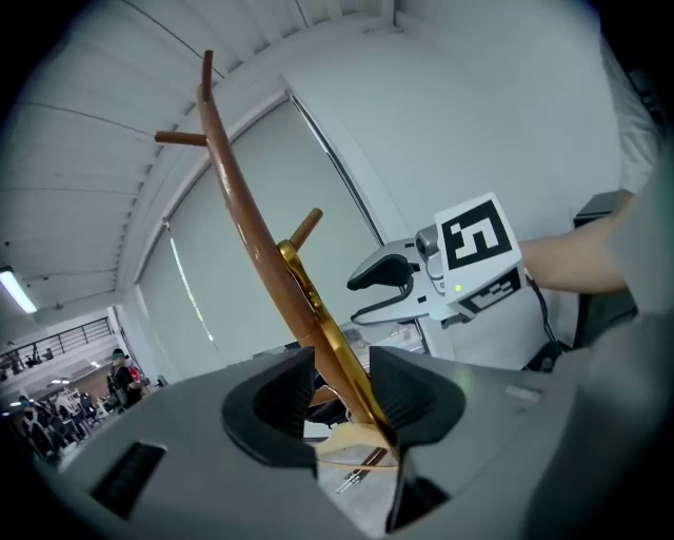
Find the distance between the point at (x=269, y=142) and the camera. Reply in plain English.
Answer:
From the look of it, the point at (x=269, y=142) is 34.8 inches from the camera.
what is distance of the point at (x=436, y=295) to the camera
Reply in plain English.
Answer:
The photo places the point at (x=436, y=295) at a depth of 5.4 inches.
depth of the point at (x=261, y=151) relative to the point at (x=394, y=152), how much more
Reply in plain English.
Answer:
The extra depth of the point at (x=261, y=151) over the point at (x=394, y=152) is 11.7 inches.
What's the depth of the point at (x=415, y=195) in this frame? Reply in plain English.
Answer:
From the viewpoint of this photo, the point at (x=415, y=195) is 24.5 inches away.
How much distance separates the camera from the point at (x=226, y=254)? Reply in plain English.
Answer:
The point at (x=226, y=254) has a depth from the camera of 41.9 inches.
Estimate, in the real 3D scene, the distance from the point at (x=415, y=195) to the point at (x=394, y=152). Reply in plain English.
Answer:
The straight-line distance between the point at (x=415, y=195) and the point at (x=394, y=152) is 8.9 inches.
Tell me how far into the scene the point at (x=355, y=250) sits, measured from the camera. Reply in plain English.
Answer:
The range from the camera to the point at (x=355, y=250) is 34.6 inches.
